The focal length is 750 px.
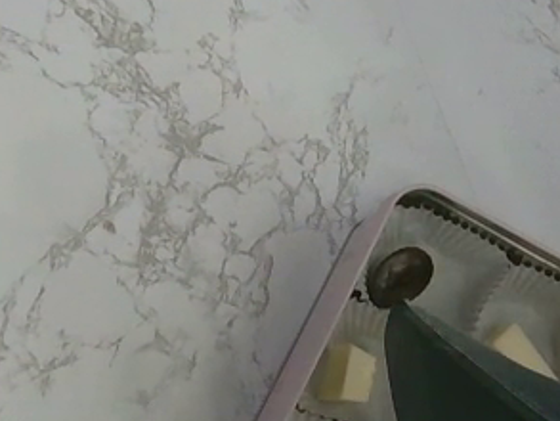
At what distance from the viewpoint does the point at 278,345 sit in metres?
0.383

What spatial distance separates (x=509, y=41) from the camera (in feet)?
1.550

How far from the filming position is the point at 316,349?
33.5 centimetres

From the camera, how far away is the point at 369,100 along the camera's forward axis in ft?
1.437

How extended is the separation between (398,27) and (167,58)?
140mm

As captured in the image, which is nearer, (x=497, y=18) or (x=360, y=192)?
(x=360, y=192)

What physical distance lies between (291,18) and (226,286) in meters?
0.164

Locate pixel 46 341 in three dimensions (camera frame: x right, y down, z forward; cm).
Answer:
(-11.4, 6.4, 35.6)

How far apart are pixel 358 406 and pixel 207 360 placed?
7.6 centimetres

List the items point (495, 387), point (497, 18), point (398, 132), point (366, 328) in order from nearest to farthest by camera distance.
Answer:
1. point (495, 387)
2. point (366, 328)
3. point (398, 132)
4. point (497, 18)

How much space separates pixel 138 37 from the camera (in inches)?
16.42

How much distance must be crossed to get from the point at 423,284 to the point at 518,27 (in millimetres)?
186

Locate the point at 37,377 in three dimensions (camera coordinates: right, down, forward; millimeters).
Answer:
(-118, 81, 350)

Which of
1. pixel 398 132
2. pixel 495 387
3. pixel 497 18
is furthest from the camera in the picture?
pixel 497 18

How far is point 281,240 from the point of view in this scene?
0.400 meters

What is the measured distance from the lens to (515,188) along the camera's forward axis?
0.442 metres

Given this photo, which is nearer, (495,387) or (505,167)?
(495,387)

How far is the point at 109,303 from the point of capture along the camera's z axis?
0.369 m

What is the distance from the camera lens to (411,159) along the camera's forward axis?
0.433m

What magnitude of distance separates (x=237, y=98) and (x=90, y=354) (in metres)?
0.162

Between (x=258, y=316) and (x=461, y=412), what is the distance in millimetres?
276

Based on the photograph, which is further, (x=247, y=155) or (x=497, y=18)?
(x=497, y=18)

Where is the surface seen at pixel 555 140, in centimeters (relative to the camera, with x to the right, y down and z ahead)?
(15.7, -4.0, 45.8)
